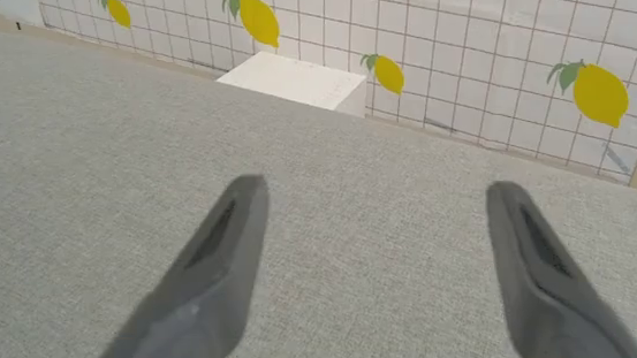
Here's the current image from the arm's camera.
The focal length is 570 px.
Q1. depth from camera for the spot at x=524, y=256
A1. 0.088 m.

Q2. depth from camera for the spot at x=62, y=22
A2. 1.275 m.

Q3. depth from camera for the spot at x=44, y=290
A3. 0.287 m.

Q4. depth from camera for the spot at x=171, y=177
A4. 0.362 m.

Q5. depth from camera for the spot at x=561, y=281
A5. 0.081 m.

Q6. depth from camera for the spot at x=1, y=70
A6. 0.499 m.

